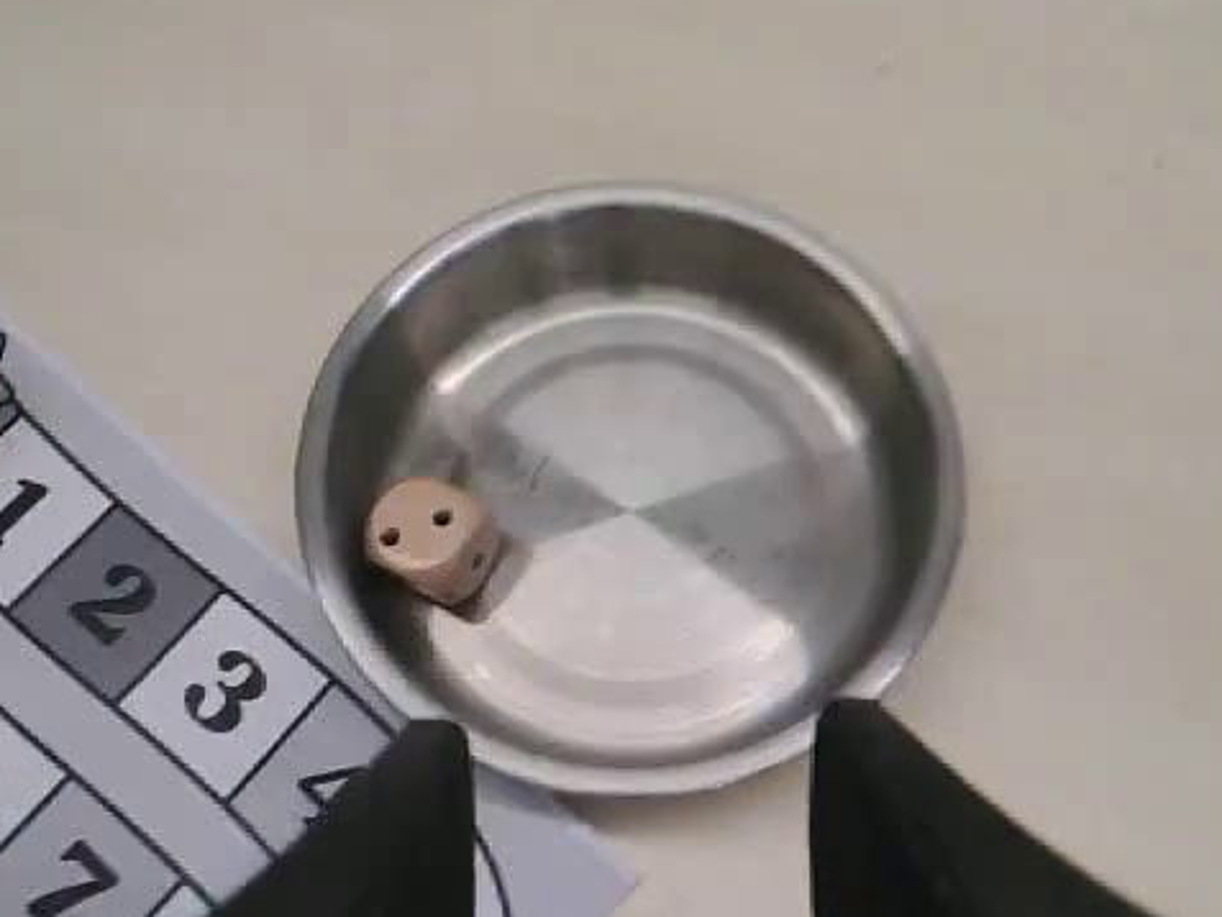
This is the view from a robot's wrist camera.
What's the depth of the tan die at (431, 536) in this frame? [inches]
13.9 in
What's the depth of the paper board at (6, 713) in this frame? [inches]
14.4 in
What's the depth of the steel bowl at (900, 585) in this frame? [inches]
13.6 in
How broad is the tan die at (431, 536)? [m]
0.040 m
